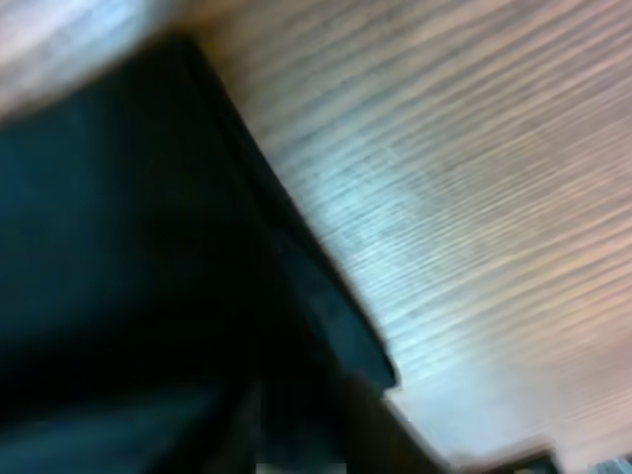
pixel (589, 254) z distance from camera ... 0.19m
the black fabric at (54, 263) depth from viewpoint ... 0.14m
